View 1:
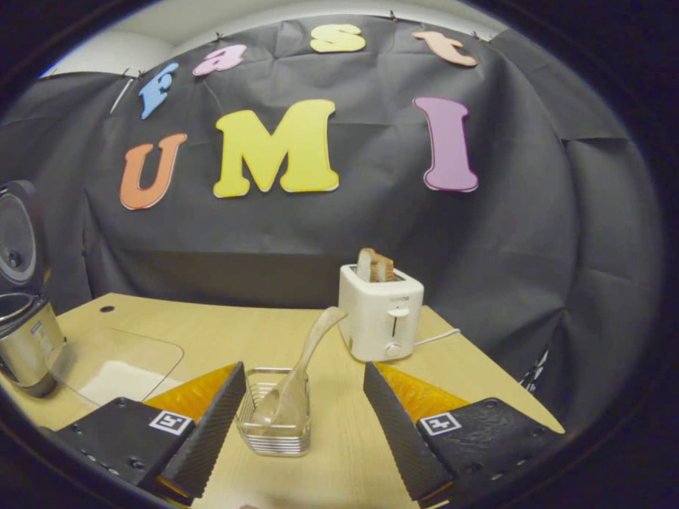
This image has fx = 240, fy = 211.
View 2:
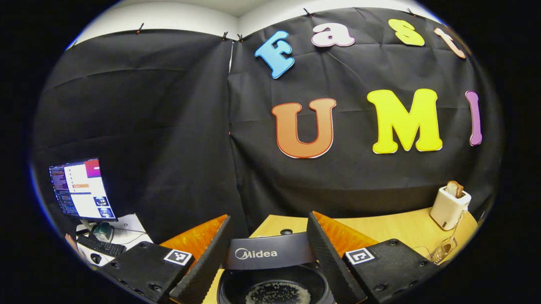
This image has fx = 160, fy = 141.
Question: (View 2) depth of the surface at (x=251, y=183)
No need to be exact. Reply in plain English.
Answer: The depth of the surface at (x=251, y=183) is 77 centimeters.

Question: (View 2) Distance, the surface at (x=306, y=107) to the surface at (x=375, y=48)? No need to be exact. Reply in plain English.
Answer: Between the surface at (x=306, y=107) and the surface at (x=375, y=48), the distance is 45 centimeters.

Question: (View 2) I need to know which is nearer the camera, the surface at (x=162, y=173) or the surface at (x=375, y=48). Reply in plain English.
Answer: Comparing the surface at (x=162, y=173) with the surface at (x=375, y=48), the nearer to the camera is the surface at (x=375, y=48).

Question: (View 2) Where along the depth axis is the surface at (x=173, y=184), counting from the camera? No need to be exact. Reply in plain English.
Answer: Along the camera's viewing axis, the surface at (x=173, y=184) is 66 centimeters out.

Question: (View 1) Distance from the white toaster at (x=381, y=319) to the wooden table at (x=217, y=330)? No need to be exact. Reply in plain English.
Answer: Measured point to point, the wooden table at (x=217, y=330) and the white toaster at (x=381, y=319) are 37 centimeters apart.

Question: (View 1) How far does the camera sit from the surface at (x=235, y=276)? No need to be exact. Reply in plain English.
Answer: The surface at (x=235, y=276) has a depth from the camera of 63 centimeters.

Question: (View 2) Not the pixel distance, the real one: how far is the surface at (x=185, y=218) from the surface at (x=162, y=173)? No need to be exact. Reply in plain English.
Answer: The distance of the surface at (x=185, y=218) from the surface at (x=162, y=173) is about 29 centimeters.

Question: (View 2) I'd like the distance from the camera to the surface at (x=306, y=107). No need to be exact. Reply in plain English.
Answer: The range from the camera to the surface at (x=306, y=107) is 62 centimeters.

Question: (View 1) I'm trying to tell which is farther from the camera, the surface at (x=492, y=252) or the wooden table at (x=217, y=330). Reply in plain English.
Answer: Between the surface at (x=492, y=252) and the wooden table at (x=217, y=330), the more distant from the lens is the surface at (x=492, y=252).

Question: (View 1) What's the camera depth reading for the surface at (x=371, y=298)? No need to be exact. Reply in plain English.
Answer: The distance from the camera to the surface at (x=371, y=298) is 38 centimeters.

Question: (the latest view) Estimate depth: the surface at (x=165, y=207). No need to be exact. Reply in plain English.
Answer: The distance between the lens and the surface at (x=165, y=207) is 63 centimeters.

